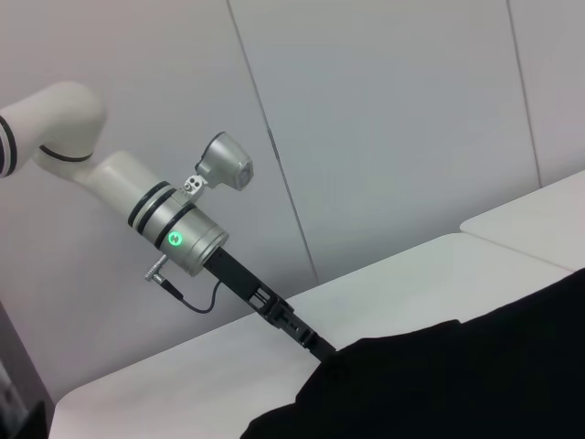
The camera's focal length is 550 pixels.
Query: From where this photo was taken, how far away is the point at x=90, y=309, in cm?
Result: roughly 75.2 cm
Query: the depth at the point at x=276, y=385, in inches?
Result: roughly 22.5 in
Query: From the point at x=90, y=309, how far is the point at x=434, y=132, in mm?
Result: roughly 554 mm
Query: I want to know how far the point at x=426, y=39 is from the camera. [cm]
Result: roughly 79.9 cm
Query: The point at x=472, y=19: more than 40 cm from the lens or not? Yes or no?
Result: yes
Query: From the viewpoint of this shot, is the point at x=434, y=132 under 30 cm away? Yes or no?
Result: no
